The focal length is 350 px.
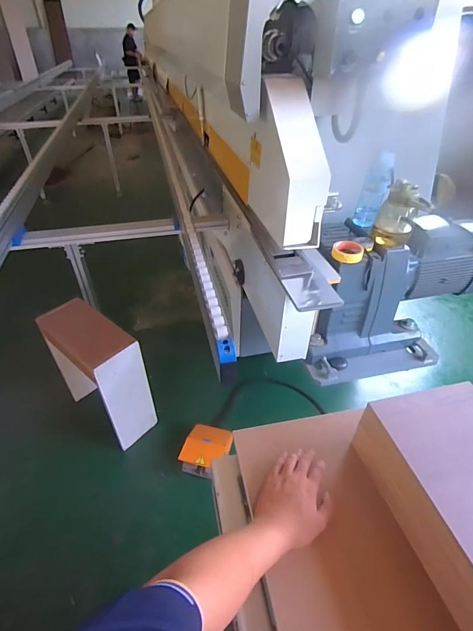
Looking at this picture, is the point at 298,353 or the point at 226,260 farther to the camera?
the point at 226,260

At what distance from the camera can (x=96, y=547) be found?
4.608 feet

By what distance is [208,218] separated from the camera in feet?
7.32

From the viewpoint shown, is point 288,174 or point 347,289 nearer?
point 288,174

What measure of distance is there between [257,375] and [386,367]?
2.363 feet

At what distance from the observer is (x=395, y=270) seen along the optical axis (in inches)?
45.80

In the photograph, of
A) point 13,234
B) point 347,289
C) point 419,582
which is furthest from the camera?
point 13,234

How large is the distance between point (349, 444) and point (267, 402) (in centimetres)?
119.8

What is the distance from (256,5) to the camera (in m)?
0.83

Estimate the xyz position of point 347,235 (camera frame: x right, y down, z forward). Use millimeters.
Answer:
(385, -277, 1206)

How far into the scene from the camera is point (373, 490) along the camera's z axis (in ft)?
1.91

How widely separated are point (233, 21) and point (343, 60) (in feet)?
1.24

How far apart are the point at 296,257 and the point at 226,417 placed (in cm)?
101.0

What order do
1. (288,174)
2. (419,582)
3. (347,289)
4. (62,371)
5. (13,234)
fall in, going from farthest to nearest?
(62,371) > (13,234) > (347,289) > (288,174) > (419,582)

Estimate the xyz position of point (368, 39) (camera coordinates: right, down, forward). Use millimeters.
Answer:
(313, -653, 824)

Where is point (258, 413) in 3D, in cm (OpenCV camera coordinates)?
(11.3, 50.7, 181.0)

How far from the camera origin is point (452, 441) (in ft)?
1.73

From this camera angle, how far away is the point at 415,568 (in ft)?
1.60

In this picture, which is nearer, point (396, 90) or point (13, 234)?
point (396, 90)

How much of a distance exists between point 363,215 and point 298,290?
14.57 inches

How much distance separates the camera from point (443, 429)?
0.54 meters

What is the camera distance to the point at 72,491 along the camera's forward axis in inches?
58.53

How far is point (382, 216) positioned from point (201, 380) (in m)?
1.12
